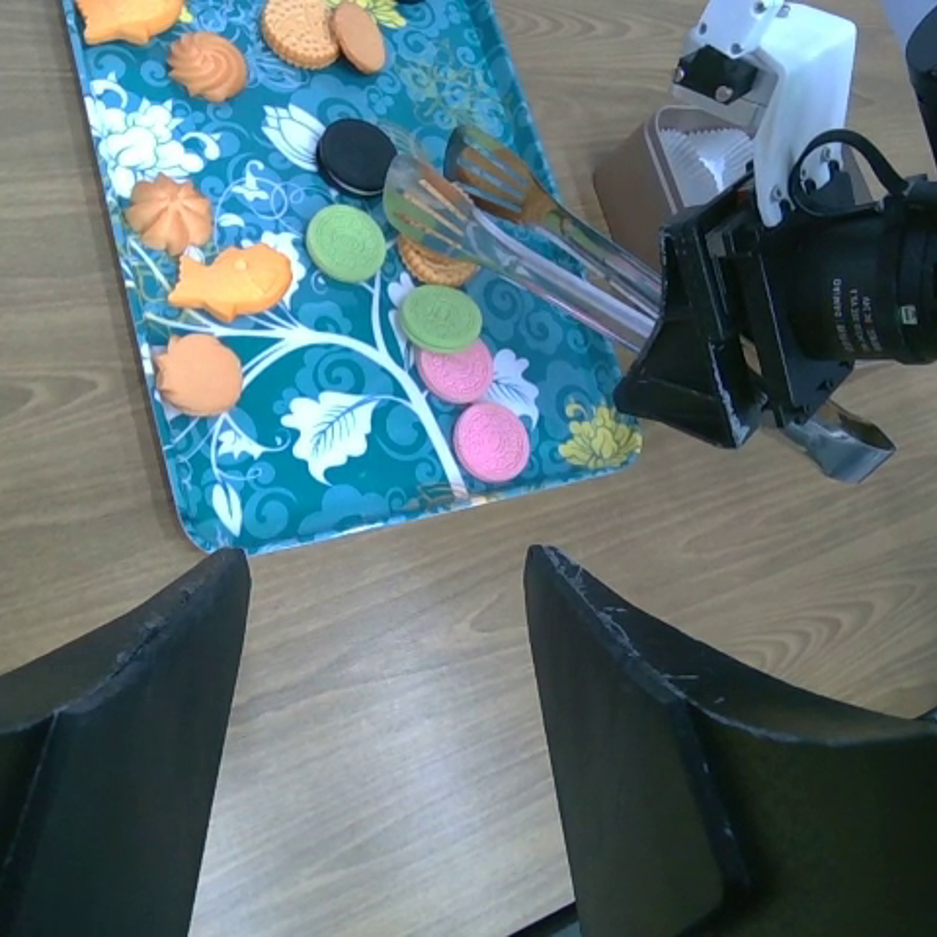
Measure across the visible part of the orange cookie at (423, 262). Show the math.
Real span ~ 3.9 cm
Edges: (400, 253), (465, 280)
Span in the image = sqrt((465 - 400)**2 + (280 - 253)**2) = 70 px
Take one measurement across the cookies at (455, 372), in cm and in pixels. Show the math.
Real span ~ 2.9 cm
Edges: (453, 353), (460, 405)
Span in the image = sqrt((460 - 453)**2 + (405 - 353)**2) = 52 px
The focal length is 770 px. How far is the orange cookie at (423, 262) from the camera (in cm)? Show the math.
Depth = focal length * real span / span in the image = 770 * 3.9 / 70 = 42.9 cm
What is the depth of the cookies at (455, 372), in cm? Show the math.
Depth = focal length * real span / span in the image = 770 * 2.9 / 52 = 42.9 cm
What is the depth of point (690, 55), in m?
0.265
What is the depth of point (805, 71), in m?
0.250
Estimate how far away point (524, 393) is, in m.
0.433
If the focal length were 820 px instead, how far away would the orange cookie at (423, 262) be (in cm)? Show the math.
Depth = focal length * real span / span in the image = 820 * 3.9 / 70 = 45.7 cm
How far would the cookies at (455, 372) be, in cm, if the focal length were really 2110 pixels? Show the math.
Depth = focal length * real span / span in the image = 2110 * 2.9 / 52 = 117.7 cm
